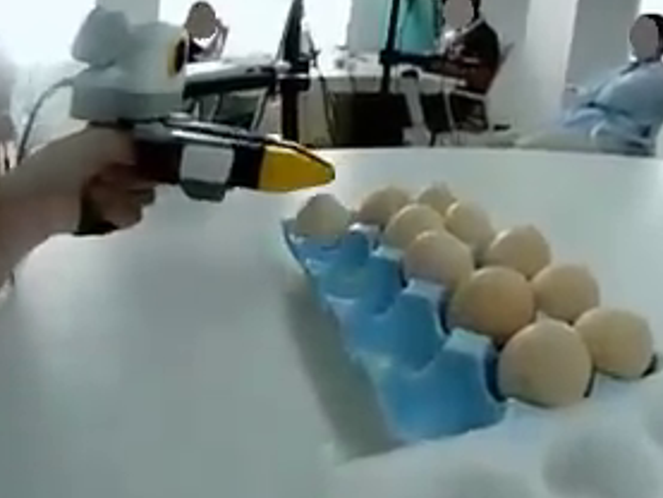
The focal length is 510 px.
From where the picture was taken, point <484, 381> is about 20.6cm away.
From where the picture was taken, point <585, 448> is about 15.8cm away.
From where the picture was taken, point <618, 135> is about 180.7cm away.
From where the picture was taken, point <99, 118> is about 29.2cm away.
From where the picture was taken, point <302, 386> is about 25.1cm away.
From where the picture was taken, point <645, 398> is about 17.9cm away.
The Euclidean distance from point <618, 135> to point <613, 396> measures 200.7cm.
